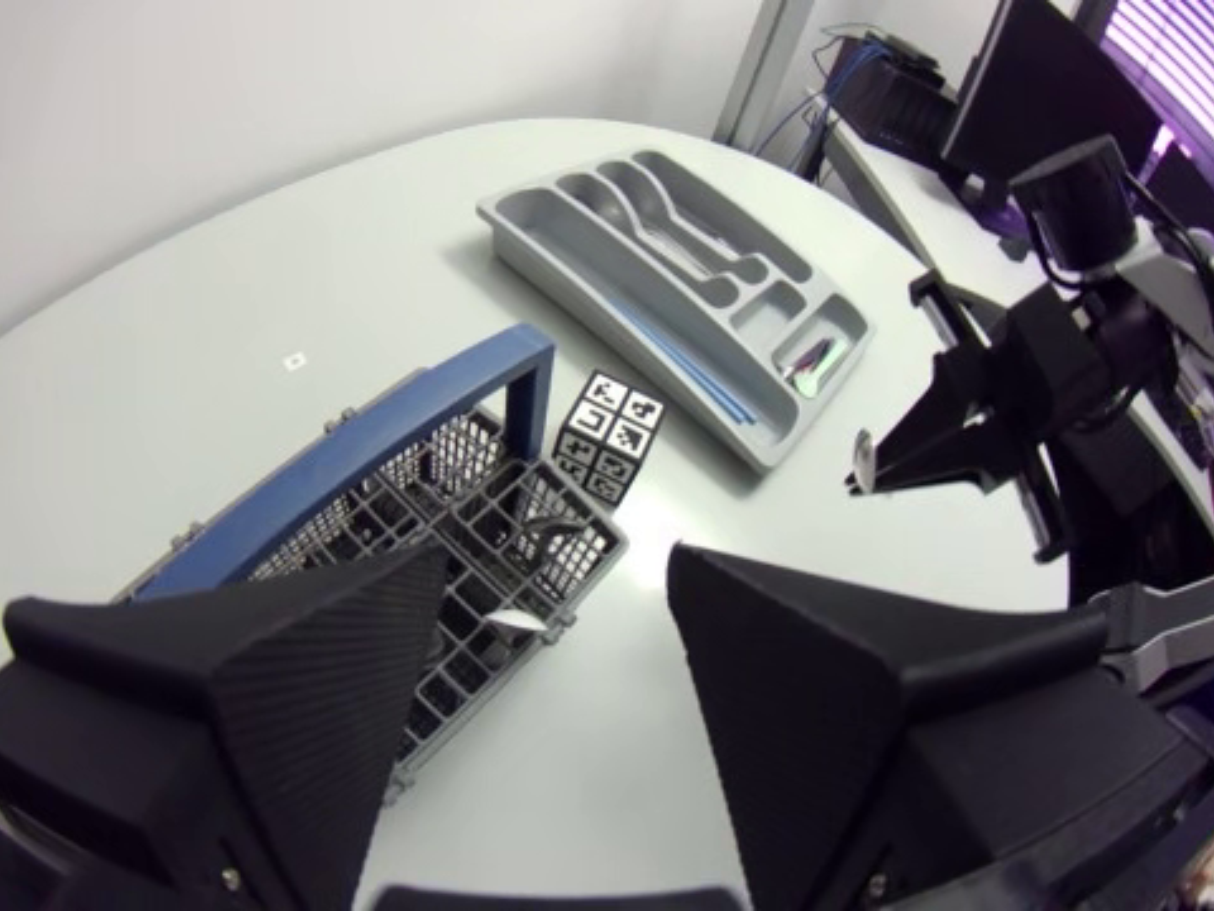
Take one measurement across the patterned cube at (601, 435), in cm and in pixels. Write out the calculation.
Actual size ≈ 5.7 cm
Edges: (566, 418), (643, 456)
Apparent size = √((643 - 566)² + (456 - 418)²) = 86 px
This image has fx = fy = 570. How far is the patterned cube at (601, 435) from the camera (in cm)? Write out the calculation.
Depth = focal length × actual size / apparent size = 570 × 5.7 / 86 = 37.8 cm
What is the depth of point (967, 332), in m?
0.239
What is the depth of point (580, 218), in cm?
54.5
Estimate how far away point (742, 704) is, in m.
0.072
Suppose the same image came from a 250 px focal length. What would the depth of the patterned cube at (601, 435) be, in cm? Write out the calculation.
Depth = focal length × actual size / apparent size = 250 × 5.7 / 86 = 16.6 cm
